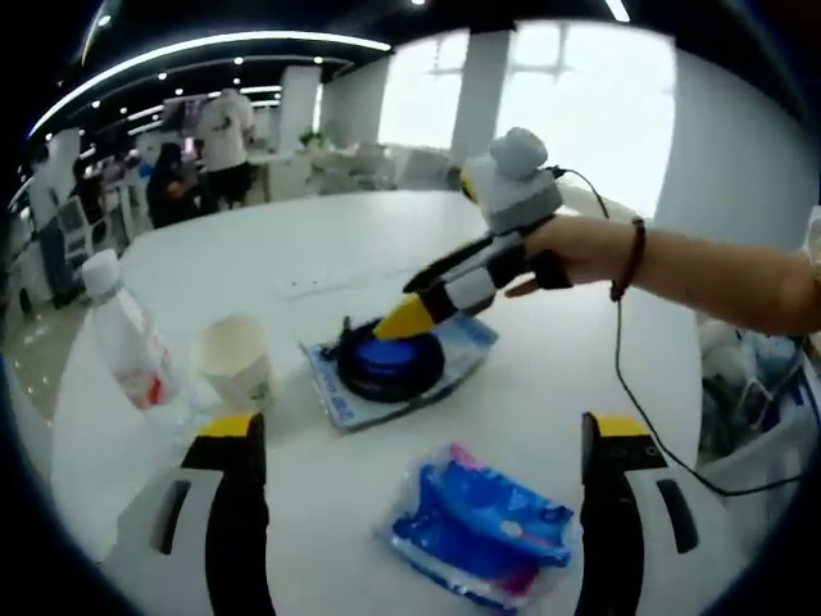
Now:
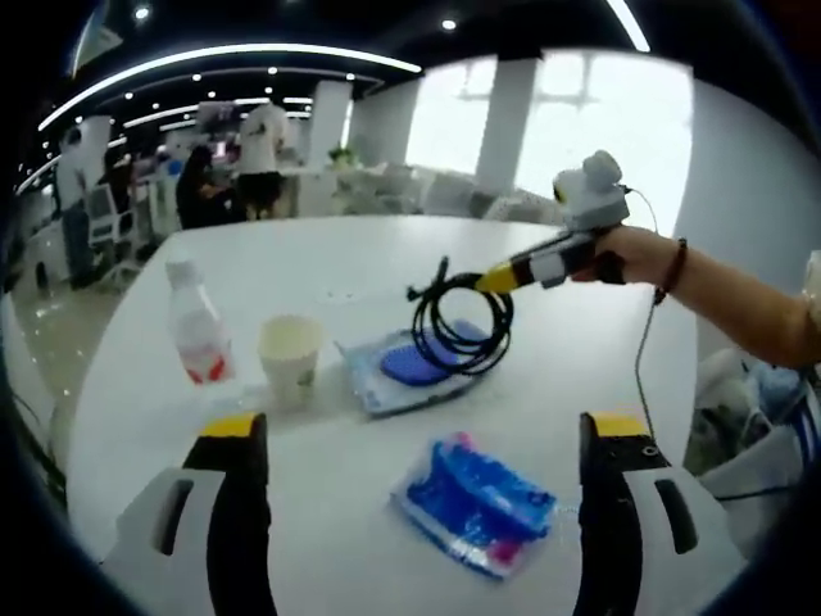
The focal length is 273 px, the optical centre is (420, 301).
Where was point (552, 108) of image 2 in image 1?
[527, 78]
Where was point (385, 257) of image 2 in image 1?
[356, 236]
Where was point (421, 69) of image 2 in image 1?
[390, 47]
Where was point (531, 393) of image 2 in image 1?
[532, 382]
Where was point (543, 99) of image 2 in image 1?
[517, 70]
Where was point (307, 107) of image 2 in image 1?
[276, 94]
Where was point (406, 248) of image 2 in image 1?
[378, 225]
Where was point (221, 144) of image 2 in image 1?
[189, 140]
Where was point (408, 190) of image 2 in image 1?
[382, 169]
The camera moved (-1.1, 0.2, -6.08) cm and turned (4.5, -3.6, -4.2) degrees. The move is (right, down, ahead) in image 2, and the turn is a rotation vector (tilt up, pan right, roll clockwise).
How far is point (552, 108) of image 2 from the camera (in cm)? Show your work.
In image 1: (527, 78)
Lens distortion: too large to triangulate
Depth ≈ 197.3 cm
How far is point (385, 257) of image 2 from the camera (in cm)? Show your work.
In image 1: (356, 236)
Lens distortion: small
Corrected for the turn = (356, 236) rotated by (-4.5, 3.6, 4.2) degrees = (379, 255)
Parallax in x = 379 − 385 = -6 px, too small to triangulate
Depth ≈ 67.0 cm
